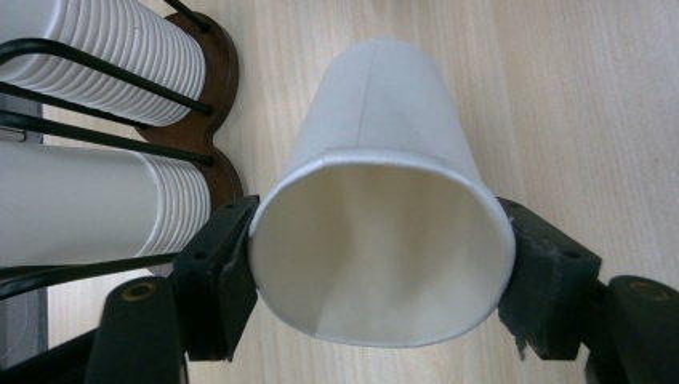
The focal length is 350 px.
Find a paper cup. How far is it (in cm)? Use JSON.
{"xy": [348, 247], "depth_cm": 11.0}
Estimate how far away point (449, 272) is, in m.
0.092
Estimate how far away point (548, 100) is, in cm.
18.7
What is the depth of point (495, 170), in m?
0.193
